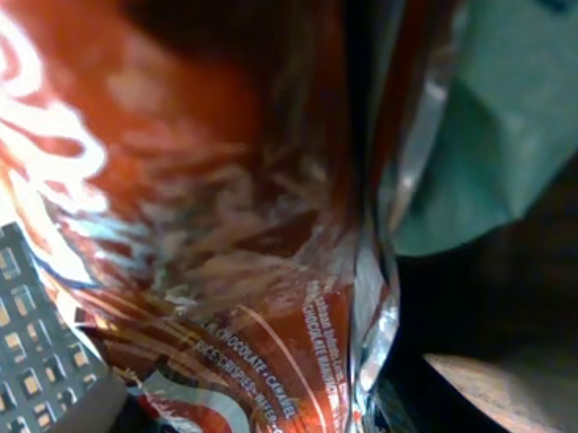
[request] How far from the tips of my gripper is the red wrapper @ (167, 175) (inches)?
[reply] 2.1
